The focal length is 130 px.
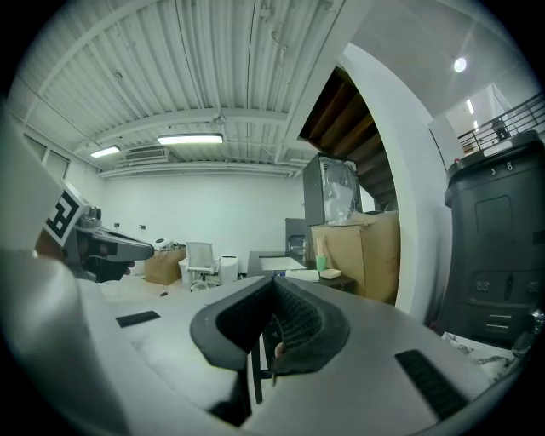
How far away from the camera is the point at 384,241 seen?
49.2 cm

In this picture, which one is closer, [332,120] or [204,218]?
[332,120]

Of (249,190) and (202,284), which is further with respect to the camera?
(249,190)

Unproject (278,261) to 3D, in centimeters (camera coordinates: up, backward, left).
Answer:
(-38.6, -100.5, -4.3)

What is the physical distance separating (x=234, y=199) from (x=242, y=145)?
1261 mm

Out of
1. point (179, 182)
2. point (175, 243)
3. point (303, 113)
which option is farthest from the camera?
point (179, 182)

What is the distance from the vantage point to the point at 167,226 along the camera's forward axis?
104.00 inches

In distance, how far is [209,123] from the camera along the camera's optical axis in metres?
1.87

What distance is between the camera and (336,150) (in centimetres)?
190.5

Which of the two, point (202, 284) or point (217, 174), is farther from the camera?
point (217, 174)

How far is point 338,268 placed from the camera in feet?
2.14

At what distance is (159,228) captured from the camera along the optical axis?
259.2 cm

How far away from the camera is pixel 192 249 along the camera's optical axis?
6.336 feet

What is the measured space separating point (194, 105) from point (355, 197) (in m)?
2.64

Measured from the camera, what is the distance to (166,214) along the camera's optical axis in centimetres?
268.2

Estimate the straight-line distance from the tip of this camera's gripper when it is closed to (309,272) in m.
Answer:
0.50

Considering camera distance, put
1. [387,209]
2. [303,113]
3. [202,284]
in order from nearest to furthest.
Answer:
[387,209] < [303,113] < [202,284]

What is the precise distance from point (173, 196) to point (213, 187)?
109.4 centimetres

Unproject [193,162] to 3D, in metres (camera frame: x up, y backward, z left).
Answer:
(1.202, -2.599, 1.847)

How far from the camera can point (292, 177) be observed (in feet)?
10.92

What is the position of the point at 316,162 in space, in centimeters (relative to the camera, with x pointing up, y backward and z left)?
(61.4, -142.6, -50.6)

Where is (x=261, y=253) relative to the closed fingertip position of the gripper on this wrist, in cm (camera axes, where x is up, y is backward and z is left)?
(-35.7, -120.6, 11.5)

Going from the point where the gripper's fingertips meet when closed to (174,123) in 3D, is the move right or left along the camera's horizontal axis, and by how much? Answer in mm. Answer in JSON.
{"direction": "left", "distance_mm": 1567}

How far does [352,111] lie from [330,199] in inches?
46.45

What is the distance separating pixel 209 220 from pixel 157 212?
4.851 ft

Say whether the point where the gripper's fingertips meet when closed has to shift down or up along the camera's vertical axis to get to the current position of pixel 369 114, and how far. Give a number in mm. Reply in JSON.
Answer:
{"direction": "up", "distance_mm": 1278}

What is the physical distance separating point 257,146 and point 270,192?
1.13m
